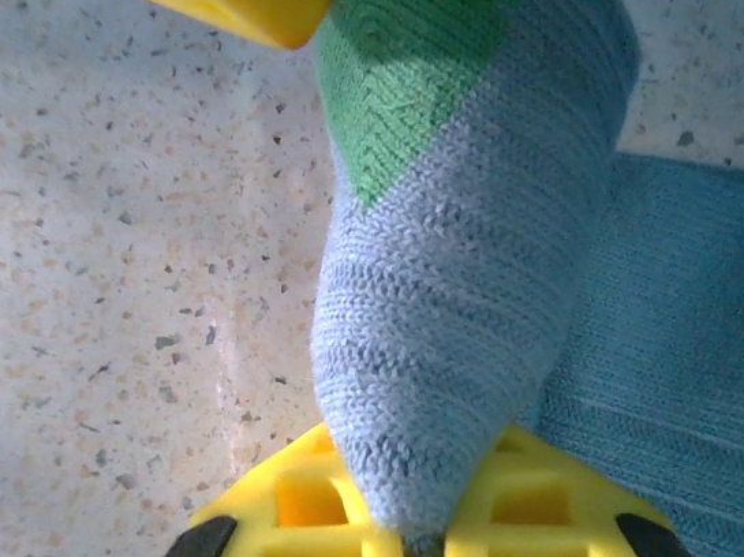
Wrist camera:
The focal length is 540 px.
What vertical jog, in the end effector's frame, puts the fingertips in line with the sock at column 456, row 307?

3.6 centimetres up.

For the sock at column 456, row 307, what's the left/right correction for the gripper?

0.4 centimetres to the right.

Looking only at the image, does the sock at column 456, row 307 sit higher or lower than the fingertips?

Higher.

